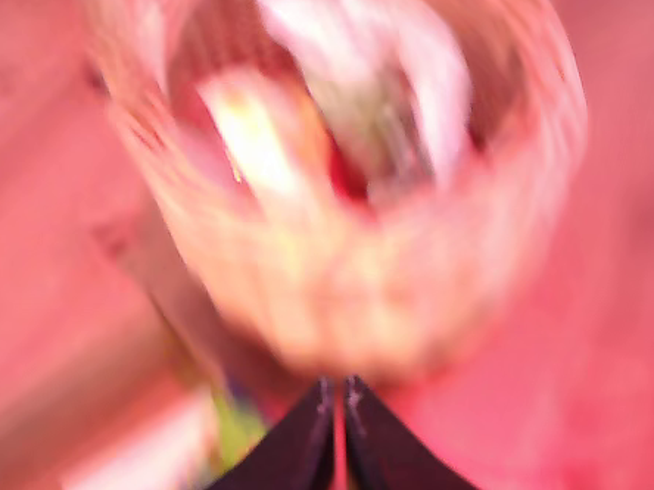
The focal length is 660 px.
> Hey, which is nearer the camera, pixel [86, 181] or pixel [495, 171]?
pixel [495, 171]
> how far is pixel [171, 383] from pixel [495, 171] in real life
about 7.3 inches
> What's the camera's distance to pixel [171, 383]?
about 12.8 inches
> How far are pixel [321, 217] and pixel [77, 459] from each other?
about 6.9 inches
